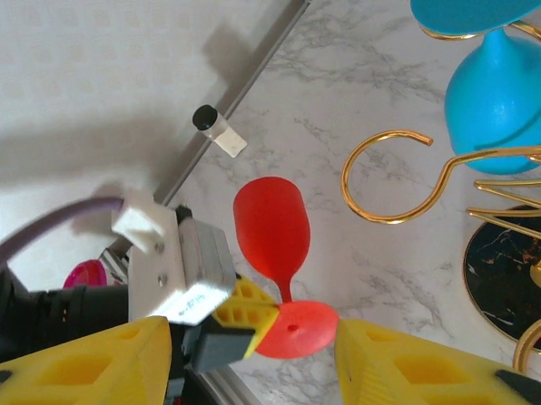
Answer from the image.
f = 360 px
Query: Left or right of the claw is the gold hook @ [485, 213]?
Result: right
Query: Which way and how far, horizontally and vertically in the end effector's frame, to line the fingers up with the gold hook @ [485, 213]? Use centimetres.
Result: right 26.8 centimetres, down 11.5 centimetres
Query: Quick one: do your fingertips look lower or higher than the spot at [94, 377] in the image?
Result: higher
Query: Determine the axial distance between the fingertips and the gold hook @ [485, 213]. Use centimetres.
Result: approximately 29.8 centimetres
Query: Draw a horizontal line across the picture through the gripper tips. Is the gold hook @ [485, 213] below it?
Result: no
